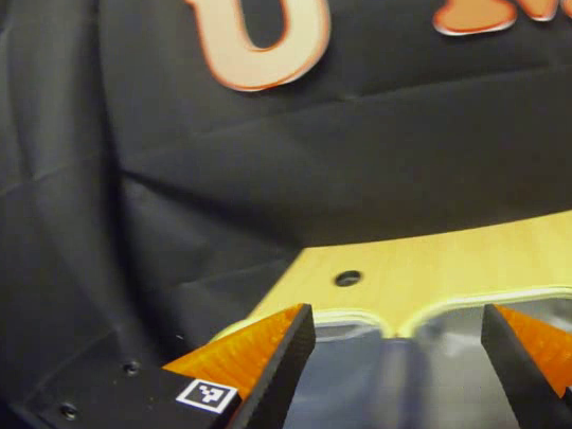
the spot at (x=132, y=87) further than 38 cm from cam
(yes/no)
Yes.
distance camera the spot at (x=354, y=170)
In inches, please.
24.8 in.
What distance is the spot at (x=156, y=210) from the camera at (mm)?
856 mm.
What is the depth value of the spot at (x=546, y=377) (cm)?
6.7 cm.
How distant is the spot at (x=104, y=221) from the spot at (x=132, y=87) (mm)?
363 mm.
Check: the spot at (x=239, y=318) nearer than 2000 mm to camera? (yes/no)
Yes.
